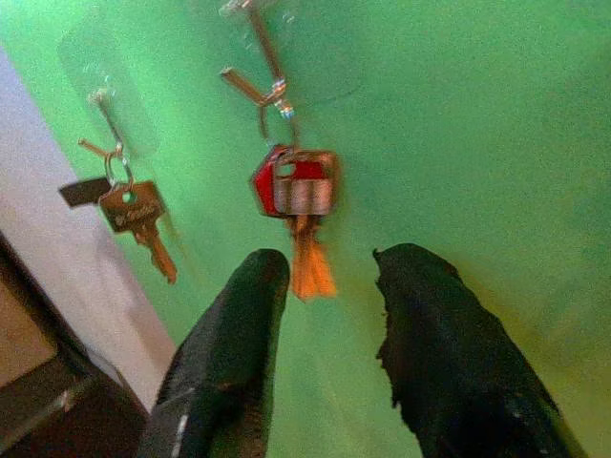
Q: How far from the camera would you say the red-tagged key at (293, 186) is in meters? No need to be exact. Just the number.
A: 0.11
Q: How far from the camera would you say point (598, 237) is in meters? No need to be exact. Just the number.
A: 0.07
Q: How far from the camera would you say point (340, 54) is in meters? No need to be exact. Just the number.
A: 0.09
